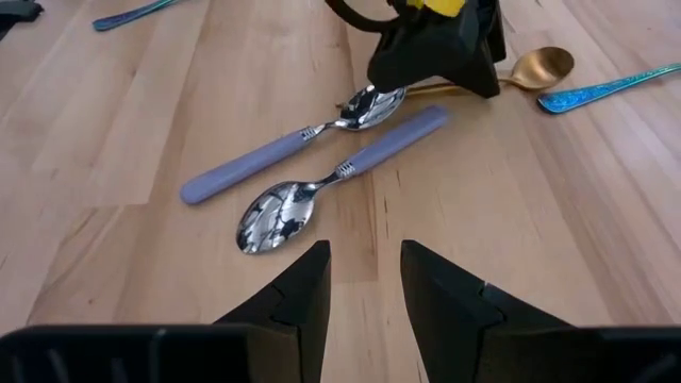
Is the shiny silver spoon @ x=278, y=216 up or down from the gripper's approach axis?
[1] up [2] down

2

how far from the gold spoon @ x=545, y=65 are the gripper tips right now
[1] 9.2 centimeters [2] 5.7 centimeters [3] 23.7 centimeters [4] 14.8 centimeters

3

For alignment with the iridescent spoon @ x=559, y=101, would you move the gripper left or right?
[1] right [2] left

1

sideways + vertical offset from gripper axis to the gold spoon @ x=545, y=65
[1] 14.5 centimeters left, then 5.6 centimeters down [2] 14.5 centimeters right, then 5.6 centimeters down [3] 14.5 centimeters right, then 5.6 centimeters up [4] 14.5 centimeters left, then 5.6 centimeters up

3

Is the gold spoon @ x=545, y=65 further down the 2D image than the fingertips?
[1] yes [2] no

2

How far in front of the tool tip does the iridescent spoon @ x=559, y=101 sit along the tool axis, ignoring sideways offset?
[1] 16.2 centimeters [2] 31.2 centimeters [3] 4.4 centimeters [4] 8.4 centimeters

1

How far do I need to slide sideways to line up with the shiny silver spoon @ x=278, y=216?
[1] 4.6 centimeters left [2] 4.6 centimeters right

1

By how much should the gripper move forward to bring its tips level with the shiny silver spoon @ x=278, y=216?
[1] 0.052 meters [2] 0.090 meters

2

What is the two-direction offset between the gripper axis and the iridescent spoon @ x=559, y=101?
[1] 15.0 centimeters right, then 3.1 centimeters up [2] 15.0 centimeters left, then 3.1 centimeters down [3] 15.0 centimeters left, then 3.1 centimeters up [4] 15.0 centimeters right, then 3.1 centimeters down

1

